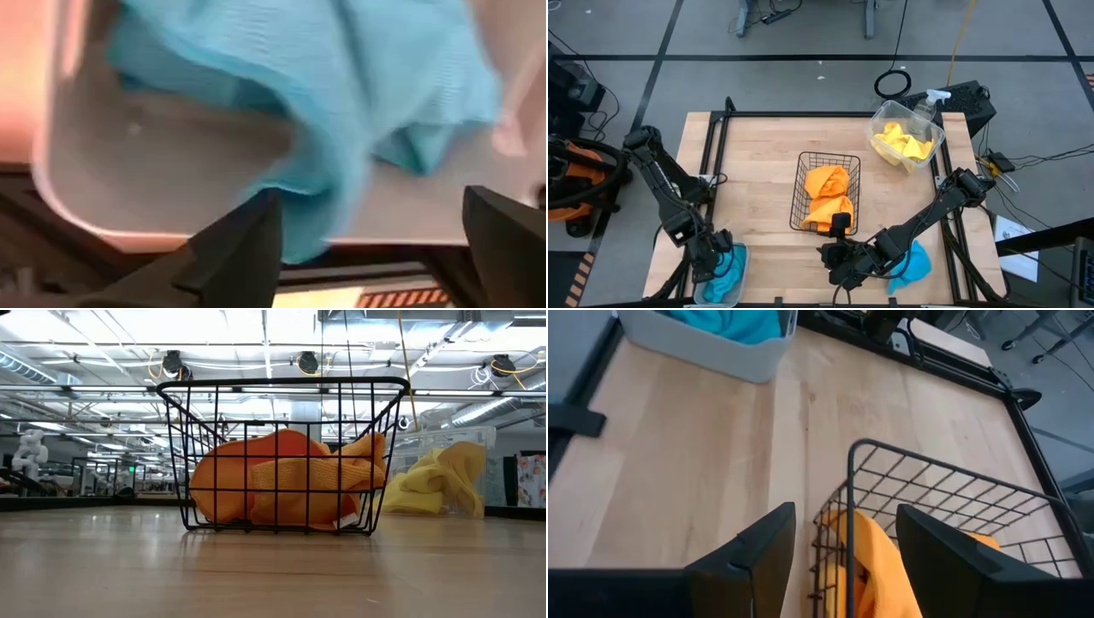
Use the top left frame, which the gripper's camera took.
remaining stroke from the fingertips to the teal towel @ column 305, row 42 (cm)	4.0
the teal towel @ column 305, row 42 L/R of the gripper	left
